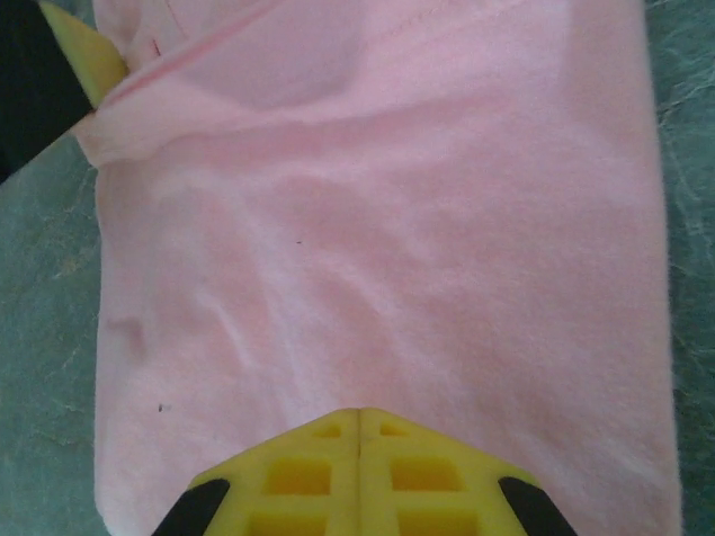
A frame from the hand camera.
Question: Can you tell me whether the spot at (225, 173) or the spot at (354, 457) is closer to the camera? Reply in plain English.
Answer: Comparing the spot at (225, 173) with the spot at (354, 457), the nearer to the camera is the spot at (354, 457).

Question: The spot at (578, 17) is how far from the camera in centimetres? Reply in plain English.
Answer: Looking through the camera, the spot at (578, 17) is about 9.5 cm away.

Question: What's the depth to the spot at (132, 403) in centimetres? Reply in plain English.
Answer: The distance from the camera to the spot at (132, 403) is 17.5 cm.

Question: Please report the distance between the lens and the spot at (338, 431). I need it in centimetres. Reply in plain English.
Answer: The camera is separated from the spot at (338, 431) by 8.1 cm.

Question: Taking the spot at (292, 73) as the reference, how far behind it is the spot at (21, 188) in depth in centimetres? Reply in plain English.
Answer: The spot at (21, 188) is more remote from the camera than the spot at (292, 73) by 15.9 cm.

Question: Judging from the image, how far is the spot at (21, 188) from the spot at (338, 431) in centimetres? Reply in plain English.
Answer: In the real scene, the spot at (21, 188) and the spot at (338, 431) are separated by 32.1 cm, point to point.

